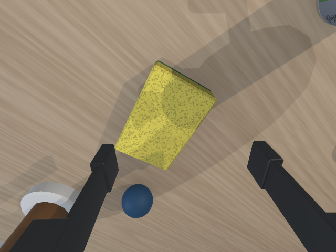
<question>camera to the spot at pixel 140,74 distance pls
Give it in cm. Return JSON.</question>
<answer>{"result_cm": 17.1}</answer>
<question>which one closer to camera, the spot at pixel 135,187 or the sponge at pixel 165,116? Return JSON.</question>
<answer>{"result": "sponge at pixel 165,116"}</answer>
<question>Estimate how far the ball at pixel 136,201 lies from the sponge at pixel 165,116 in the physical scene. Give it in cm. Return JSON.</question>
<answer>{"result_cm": 12.1}</answer>
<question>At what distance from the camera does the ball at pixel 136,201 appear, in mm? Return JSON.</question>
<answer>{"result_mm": 212}</answer>
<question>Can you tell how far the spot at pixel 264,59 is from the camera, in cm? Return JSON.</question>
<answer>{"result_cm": 16.2}</answer>
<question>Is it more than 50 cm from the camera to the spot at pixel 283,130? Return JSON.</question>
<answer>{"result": false}</answer>
